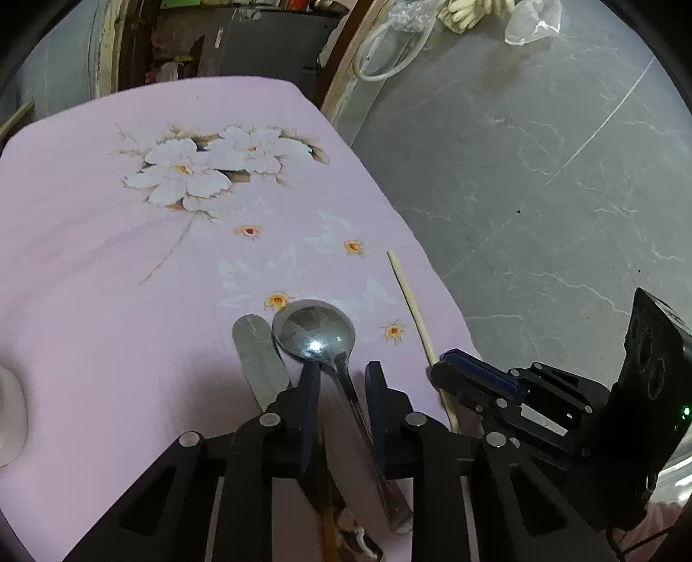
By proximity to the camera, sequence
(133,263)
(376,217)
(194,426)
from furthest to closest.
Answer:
(376,217) → (133,263) → (194,426)

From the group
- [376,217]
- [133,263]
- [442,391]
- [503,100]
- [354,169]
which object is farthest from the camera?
[503,100]

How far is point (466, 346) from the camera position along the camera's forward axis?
185mm

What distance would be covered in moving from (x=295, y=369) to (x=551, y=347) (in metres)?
0.614

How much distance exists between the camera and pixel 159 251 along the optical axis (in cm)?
13.0

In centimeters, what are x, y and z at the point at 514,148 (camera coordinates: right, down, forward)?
(38.4, -34.1, 42.4)

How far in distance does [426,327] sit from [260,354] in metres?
0.111

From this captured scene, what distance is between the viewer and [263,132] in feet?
0.737

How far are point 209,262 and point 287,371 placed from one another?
77 mm

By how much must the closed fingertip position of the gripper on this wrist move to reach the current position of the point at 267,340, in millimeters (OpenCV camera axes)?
(-38, -15, 2)

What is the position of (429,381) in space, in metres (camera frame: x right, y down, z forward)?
(0.056, 0.051, 0.157)

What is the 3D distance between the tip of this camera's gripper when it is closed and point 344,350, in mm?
12

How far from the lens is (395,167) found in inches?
29.15

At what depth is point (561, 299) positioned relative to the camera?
0.432 m

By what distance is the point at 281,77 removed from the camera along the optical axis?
799 mm

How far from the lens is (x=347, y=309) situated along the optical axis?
15.9 centimetres

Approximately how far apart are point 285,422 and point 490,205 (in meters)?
0.640

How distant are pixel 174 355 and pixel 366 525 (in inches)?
5.15

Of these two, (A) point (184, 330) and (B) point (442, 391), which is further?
(B) point (442, 391)

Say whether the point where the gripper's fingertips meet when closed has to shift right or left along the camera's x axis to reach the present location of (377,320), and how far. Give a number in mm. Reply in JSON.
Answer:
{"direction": "right", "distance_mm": 22}

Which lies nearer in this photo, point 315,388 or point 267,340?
point 315,388

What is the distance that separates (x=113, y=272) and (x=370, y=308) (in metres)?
0.162

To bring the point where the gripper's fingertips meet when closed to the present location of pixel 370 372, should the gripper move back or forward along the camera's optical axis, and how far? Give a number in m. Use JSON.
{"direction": "back", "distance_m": 0.019}

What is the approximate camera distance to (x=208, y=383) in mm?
111

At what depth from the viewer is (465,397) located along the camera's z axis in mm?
130

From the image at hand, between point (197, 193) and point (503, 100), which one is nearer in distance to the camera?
point (197, 193)

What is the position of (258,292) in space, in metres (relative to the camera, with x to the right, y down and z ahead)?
(-0.046, -0.005, 0.143)
